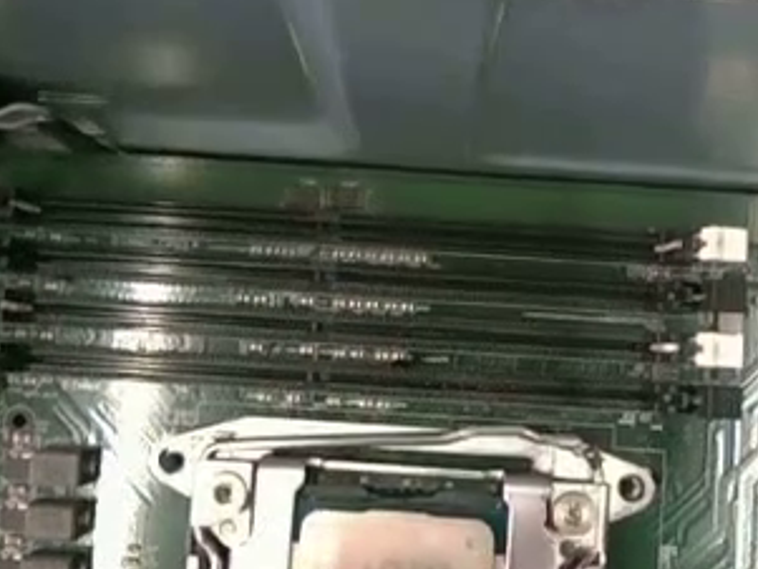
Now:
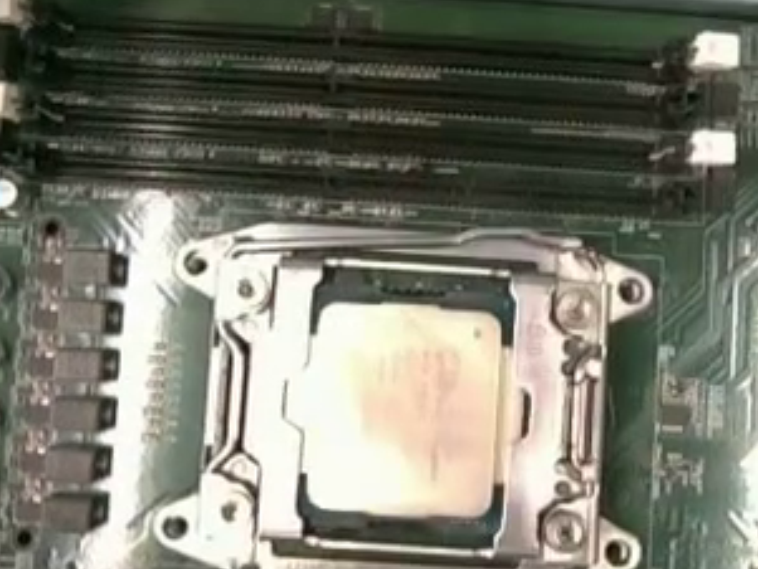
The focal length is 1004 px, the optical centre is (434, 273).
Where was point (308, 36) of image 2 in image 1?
[290, 219]
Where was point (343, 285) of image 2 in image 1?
[328, 486]
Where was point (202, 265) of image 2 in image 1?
[179, 462]
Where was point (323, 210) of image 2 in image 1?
[307, 402]
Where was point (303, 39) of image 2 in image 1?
[284, 220]
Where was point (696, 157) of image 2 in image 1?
[700, 358]
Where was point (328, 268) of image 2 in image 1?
[312, 468]
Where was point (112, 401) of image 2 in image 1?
out of view
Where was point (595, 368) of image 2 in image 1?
out of view
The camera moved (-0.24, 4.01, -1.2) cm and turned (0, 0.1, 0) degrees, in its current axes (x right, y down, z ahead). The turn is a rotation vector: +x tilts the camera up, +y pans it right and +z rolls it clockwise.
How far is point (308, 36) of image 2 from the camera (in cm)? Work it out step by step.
In image 1: (290, 219)
Lens distortion: small
Without the rotation = (290, 219) rotated by (0, -0.1, 0) degrees = (288, 219)
Parallax in y = 219 - 36 = 183 px
Pixels from centre = 219 - 273 = -54 px
Depth = (focal length * move down - pixels from centre * move ahead) / parallax = (1004 * 4.01 - (-54) * (-1.2)) / 183 = (4026.04 - 64.8) / 183 = 3961.24 / 183 = 21.6 cm
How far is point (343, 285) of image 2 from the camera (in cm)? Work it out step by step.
In image 1: (328, 486)
Lens distortion: small
Without the rotation = (328, 486) rotated by (0, -0.1, 0) degrees = (326, 486)
Parallax in y = 486 - 285 = 201 px
Pixels from centre = 486 - 273 = 213 px
Depth = (focal length * move down - pixels from centre * move ahead) / parallax = (1004 * 4.01 - 213 * (-1.2)) / 201 = (4026.04 - (-255.6)) / 201 = 4281.64 / 201 = 21.3 cm
